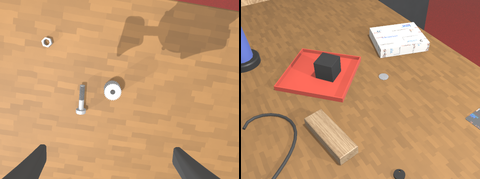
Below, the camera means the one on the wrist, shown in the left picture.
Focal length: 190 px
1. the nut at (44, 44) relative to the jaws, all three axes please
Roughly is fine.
Left: 9 cm, up: 7 cm and forward: 16 cm.
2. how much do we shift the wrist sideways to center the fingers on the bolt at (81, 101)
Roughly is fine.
Left: 3 cm.
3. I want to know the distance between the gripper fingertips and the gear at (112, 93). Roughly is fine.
Roughly 15 cm.
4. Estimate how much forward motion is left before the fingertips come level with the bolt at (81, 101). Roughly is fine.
Roughly 15 cm.
